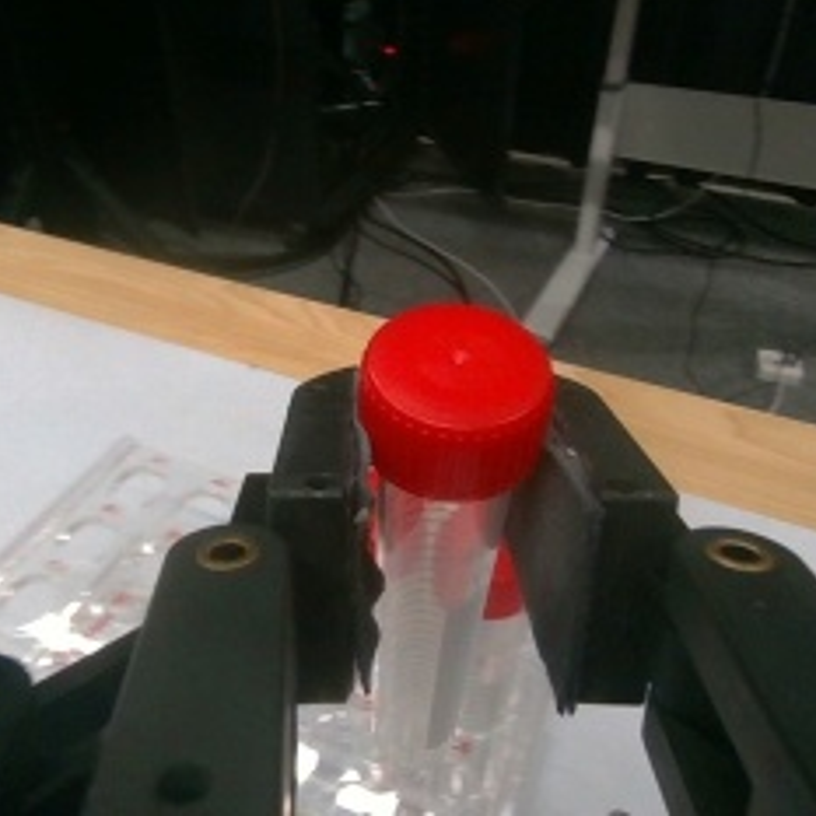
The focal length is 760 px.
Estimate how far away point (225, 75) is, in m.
1.421
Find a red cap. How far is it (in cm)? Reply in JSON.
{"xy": [453, 369], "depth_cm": 8.1}
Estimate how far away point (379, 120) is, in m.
1.879
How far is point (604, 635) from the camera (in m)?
0.076
